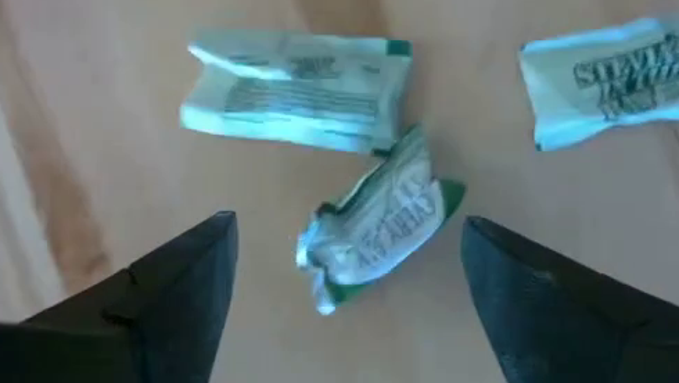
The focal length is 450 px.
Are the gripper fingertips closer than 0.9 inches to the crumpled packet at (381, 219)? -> Yes.
